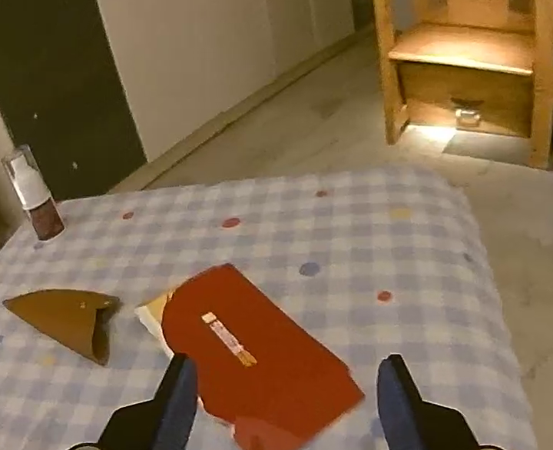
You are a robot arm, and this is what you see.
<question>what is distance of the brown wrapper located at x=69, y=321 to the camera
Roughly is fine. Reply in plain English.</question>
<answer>The brown wrapper located at x=69, y=321 lies at roughly 31 centimetres from the camera.</answer>
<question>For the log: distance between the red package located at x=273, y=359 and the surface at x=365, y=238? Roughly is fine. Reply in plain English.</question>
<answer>The 3D distance between the red package located at x=273, y=359 and the surface at x=365, y=238 comes to 13 centimetres.</answer>
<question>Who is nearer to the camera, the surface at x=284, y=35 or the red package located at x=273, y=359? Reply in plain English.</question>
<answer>Of the surface at x=284, y=35 and the red package located at x=273, y=359, the lower depth value goes to the red package located at x=273, y=359.</answer>
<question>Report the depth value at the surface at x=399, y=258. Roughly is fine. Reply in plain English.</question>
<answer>The surface at x=399, y=258 lies at roughly 33 centimetres from the camera.</answer>
